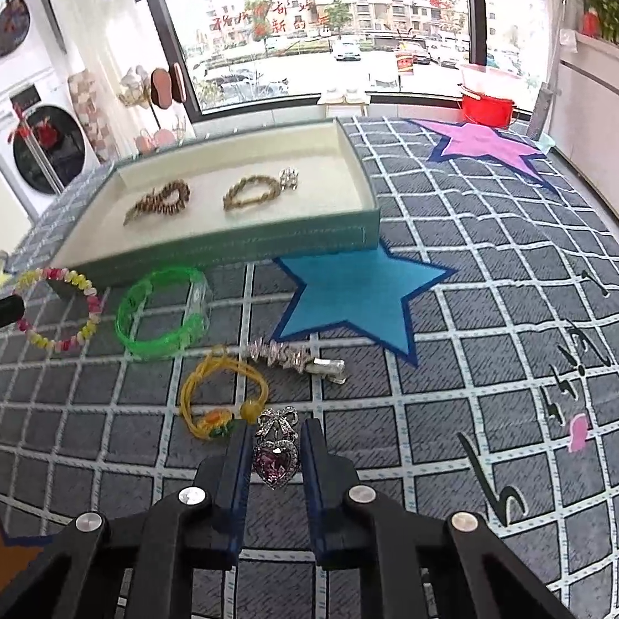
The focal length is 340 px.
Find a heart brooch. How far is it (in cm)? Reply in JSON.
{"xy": [276, 457], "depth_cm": 11.9}
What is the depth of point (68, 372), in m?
0.224
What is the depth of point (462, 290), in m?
0.201
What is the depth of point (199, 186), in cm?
33.4
